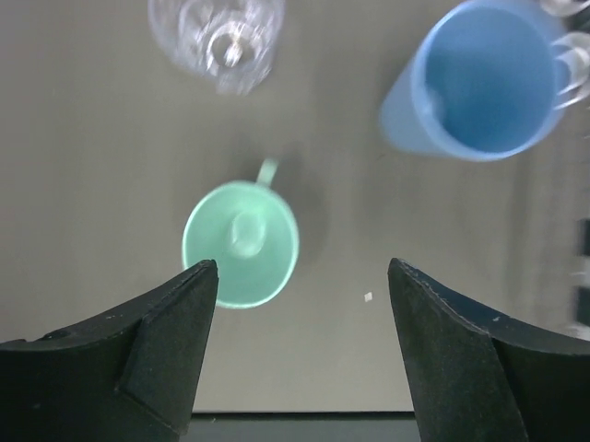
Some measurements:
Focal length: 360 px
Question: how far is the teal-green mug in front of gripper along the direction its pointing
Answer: About 0.113 meters along the axis.

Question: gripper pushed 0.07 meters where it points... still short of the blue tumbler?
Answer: yes

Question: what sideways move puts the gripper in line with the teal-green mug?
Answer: That's 0.054 meters to the left.

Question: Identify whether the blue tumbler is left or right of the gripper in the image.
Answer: From what I can see, right.

